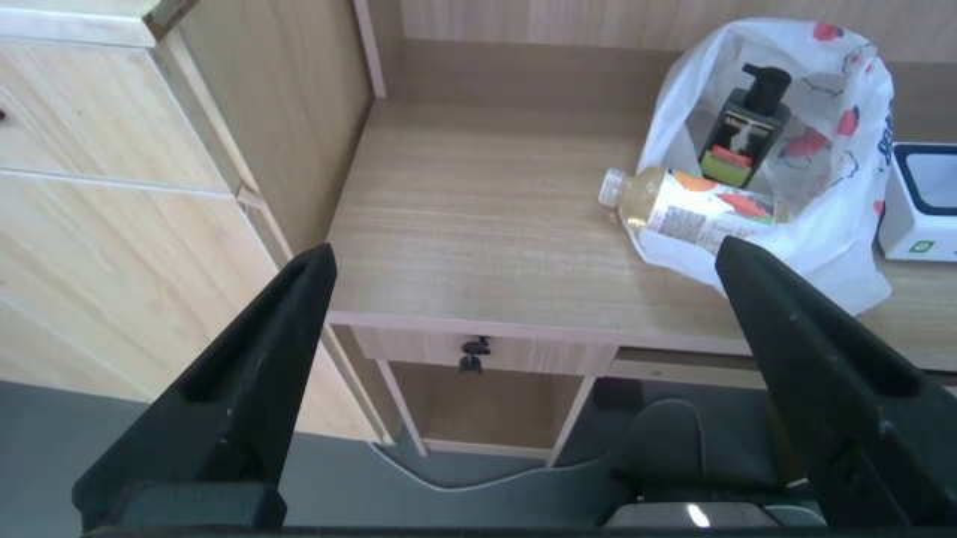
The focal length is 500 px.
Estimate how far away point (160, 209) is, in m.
0.434
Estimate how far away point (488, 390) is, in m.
1.001
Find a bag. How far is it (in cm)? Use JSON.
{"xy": [845, 163], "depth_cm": 41.2}
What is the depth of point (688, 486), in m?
1.003
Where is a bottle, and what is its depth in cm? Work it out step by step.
Position in the image: (755, 114)
Endpoints: (720, 111), (775, 139)
Size in the image = sqrt((775 - 720)^2 + (139 - 111)^2) = 62 px
True size: about 5.8 cm
Depth = focal length * true size / size in the image = 500 * 5.8 / 62 = 46.8 cm
